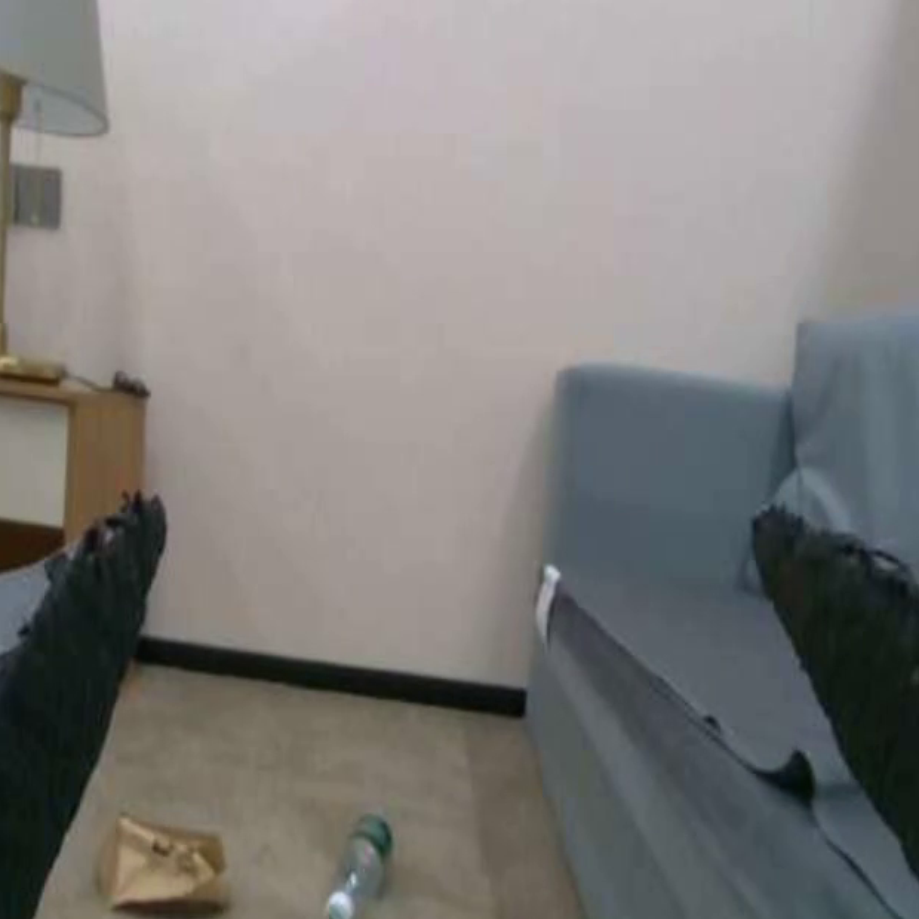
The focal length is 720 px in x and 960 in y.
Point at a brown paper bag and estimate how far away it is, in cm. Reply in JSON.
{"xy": [156, 867], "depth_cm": 85.0}
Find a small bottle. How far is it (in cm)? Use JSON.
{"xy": [368, 848], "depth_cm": 92.3}
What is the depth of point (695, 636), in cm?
88.6
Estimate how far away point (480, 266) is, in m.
1.485
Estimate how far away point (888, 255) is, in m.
1.486
